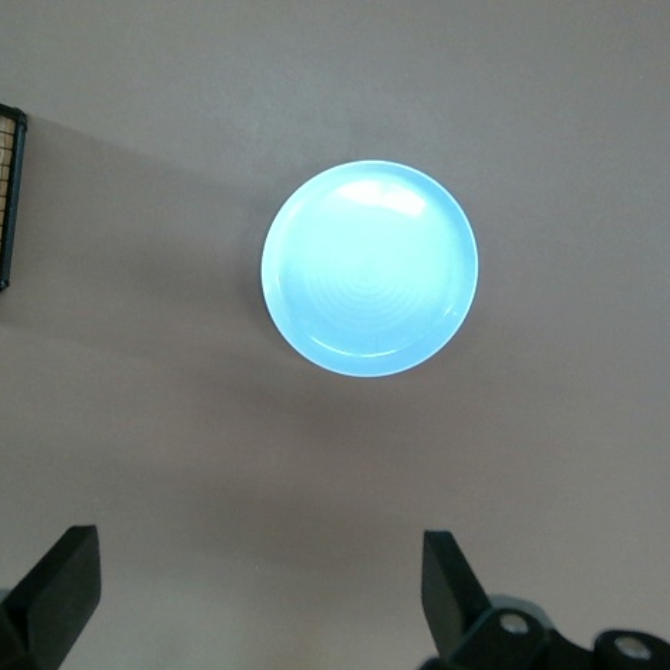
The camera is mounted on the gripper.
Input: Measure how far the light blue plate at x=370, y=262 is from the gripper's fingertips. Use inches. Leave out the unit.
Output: 13.9
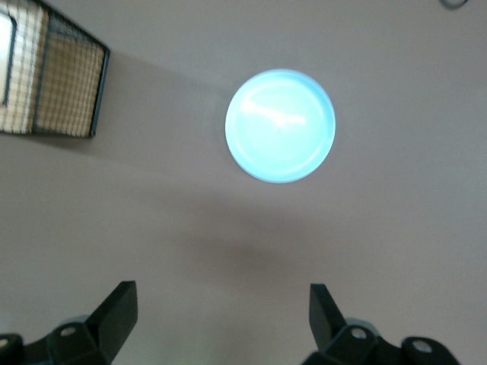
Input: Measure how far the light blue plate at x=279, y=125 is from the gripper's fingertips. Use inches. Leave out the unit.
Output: 15.2
